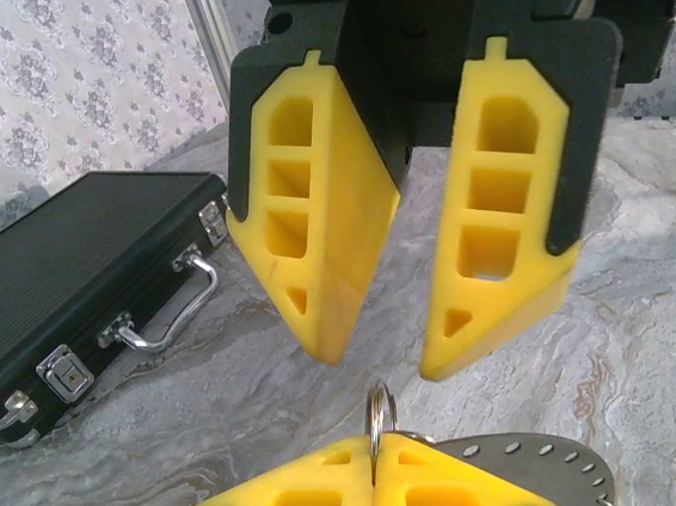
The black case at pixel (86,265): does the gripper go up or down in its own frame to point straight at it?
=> down
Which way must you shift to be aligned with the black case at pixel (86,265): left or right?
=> left
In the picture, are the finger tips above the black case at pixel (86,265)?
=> no
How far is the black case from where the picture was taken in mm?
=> ~385 mm
